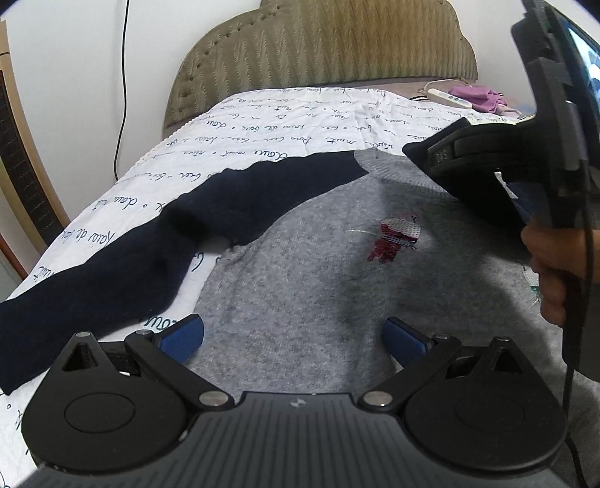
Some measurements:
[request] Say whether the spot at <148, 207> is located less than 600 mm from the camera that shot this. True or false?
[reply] True
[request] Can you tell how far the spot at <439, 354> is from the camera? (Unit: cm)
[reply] 8 cm
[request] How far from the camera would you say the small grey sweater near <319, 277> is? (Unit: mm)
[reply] 200 mm
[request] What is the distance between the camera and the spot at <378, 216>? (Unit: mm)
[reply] 252 mm
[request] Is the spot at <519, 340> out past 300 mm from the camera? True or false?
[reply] False
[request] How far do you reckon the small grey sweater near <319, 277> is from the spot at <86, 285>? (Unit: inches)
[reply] 8 in
